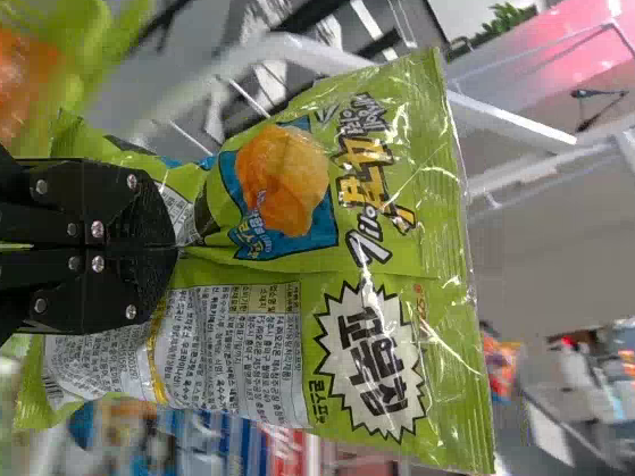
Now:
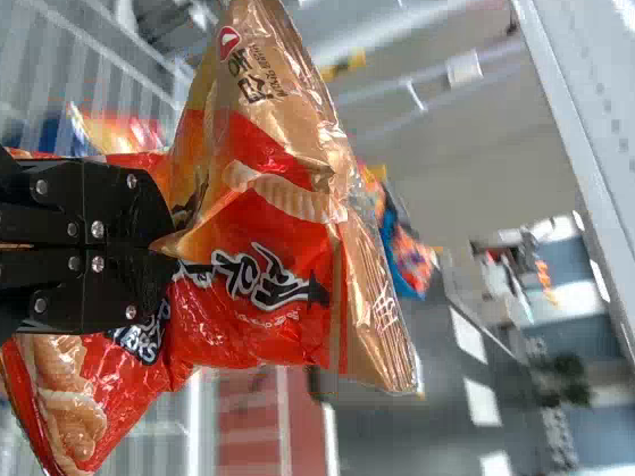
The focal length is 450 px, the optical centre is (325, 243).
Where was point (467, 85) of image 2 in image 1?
[542, 182]
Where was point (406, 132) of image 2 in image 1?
[479, 229]
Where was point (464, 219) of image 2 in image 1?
[544, 315]
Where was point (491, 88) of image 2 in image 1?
[569, 183]
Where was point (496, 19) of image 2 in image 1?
[566, 119]
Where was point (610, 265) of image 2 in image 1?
out of view
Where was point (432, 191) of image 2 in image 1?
[509, 287]
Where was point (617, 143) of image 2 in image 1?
out of view
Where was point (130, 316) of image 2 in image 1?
on the gripper
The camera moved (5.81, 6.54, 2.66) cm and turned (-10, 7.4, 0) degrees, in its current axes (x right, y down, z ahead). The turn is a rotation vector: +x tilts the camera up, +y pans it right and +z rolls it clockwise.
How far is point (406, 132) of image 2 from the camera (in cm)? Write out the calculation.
Same point in image 1: (479, 229)
Lens distortion: small
Without the rotation = (479, 229) rotated by (10, -7.4, 0) degrees = (419, 151)
Parallax in y = 151 - 132 = 19 px
Pixels from centre = 151 - 243 = -92 px
Depth = (focal length * move down - pixels from centre * move ahead) / parallax = (450 * 6.54 - (-92) * 2.66) / 19 = (2943 - (-244.72)) / 19 = 3187.72 / 19 = 167.8 cm
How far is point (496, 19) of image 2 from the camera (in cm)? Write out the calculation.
Same point in image 1: (566, 119)
Lens distortion: small
Without the rotation = (566, 119) rotated by (10, -7.4, 0) degrees = (508, 40)
Parallax in y = 40 - 19 = 21 px
Pixels from centre = 40 - 243 = -203 px
Depth = (focal length * move down - pixels from centre * move ahead) / parallax = (450 * 6.54 - (-203) * 2.66) / 21 = (2943 - (-539.98)) / 21 = 3482.98 / 21 = 165.9 cm
